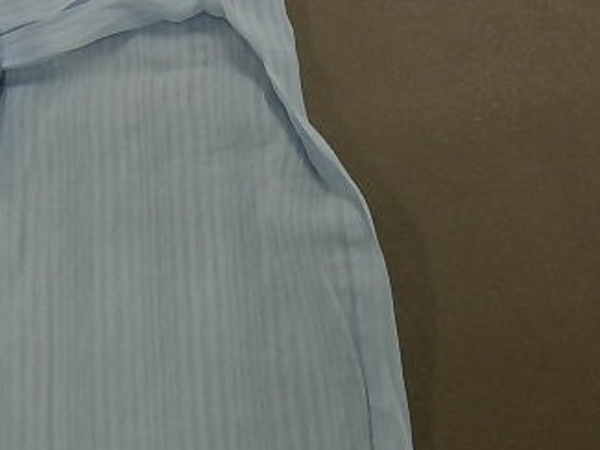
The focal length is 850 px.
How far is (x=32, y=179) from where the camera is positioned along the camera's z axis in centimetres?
34.6

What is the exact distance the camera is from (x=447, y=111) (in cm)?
33.3

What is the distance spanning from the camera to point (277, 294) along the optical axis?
31.7 cm

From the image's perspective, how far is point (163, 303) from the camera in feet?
1.057

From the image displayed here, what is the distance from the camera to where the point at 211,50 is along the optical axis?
355mm

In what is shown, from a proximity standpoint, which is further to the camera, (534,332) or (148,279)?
(148,279)

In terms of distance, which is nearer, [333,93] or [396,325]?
[396,325]

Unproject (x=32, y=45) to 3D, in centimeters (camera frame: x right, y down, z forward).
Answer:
(-11.5, -7.7, 36.5)

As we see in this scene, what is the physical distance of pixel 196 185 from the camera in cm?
33.6

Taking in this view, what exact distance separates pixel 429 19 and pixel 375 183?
7.3 centimetres

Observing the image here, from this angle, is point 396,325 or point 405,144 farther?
point 405,144

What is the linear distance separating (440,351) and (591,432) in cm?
5.6

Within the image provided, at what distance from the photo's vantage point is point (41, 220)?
340mm

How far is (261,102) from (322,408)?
0.406 feet

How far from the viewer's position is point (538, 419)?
0.954ft

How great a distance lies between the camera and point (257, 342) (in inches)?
12.29

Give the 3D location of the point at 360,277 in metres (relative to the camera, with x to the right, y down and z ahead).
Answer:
(0.022, 0.019, 0.309)

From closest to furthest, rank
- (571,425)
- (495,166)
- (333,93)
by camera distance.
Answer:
(571,425) → (495,166) → (333,93)

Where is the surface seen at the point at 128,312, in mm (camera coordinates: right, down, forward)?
(-66, 33, 323)

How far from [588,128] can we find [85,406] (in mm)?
213

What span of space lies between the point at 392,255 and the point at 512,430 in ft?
0.245

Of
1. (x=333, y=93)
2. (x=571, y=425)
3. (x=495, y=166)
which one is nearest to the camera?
(x=571, y=425)

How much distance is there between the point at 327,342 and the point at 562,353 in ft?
0.266
